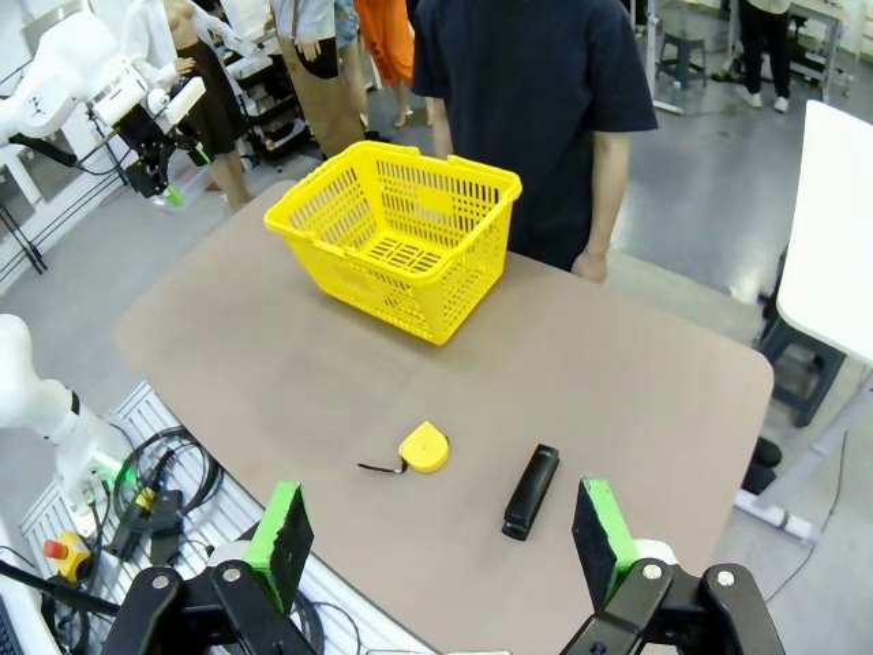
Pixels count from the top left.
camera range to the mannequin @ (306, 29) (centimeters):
174
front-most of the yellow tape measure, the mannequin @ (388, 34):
yellow tape measure
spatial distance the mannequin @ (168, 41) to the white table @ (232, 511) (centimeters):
204
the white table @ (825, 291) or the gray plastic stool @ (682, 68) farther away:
gray plastic stool
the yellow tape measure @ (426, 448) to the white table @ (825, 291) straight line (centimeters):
79
